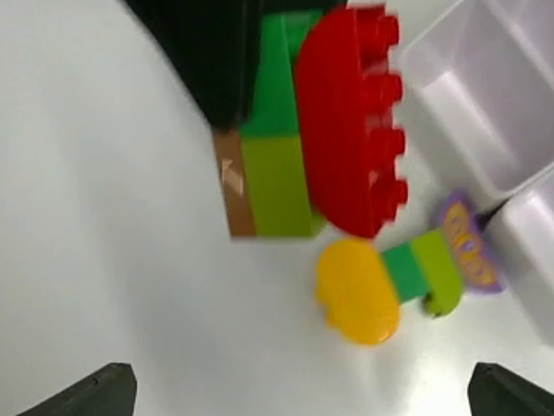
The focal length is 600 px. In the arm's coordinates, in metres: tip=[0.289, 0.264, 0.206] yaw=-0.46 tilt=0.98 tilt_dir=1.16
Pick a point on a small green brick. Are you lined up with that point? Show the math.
Small green brick: pixel (282, 31)
Going straight down, the gripper lands at: (328, 369)
Error right in the image ~ -0.005 m
Error up in the image ~ 0.091 m
Image right, in the arm's axes = (cos(yaw), sin(yaw)) = (cos(-0.46), sin(-0.46)) = (0.896, -0.444)
Image up, in the arm's axes = (-sin(yaw), cos(yaw)) = (0.444, 0.896)
Move = error right * image right + error up * image up = -0.005 * (0.896, -0.444) + 0.091 * (0.444, 0.896) = (0.036, 0.084) m
Target = tip + move = (0.289, 0.264) + (0.036, 0.084) = (0.325, 0.348) m
Distance to move = sqrt(0.036**2 + 0.084**2) = 0.091 m
Lined up (within 0.02 m)? 0.091 >= 0.02, so no
